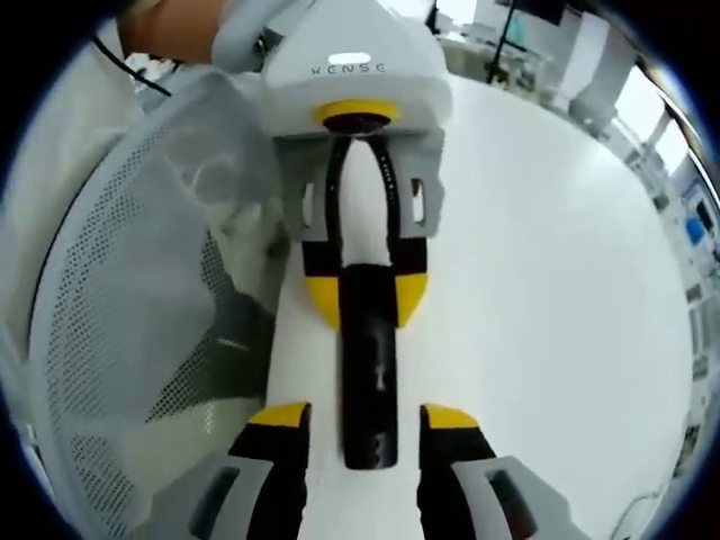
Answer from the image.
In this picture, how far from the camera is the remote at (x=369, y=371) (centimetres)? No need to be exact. 16 centimetres
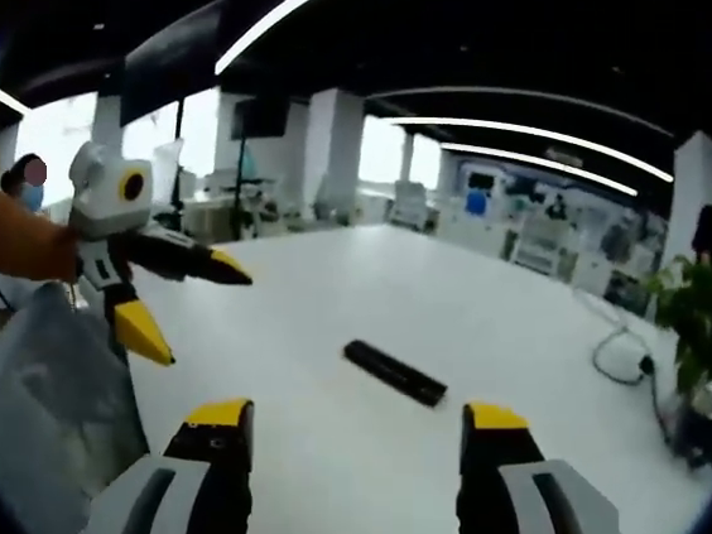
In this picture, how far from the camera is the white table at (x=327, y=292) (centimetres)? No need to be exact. 57 centimetres
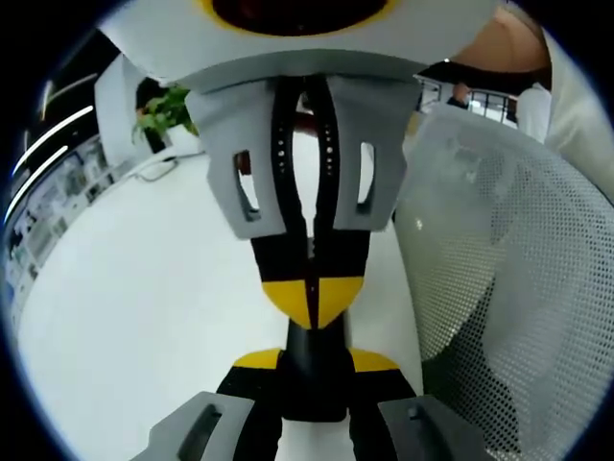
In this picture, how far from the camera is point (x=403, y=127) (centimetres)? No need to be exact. 6 centimetres
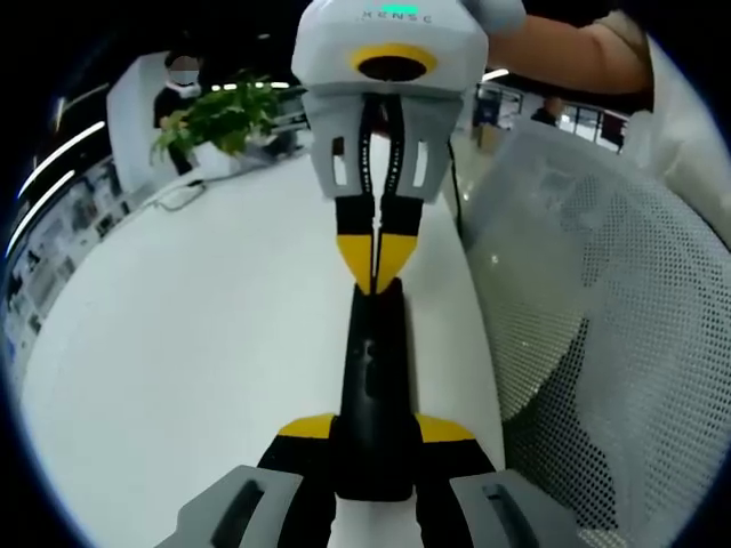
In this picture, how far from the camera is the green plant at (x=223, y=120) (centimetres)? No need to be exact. 39 centimetres
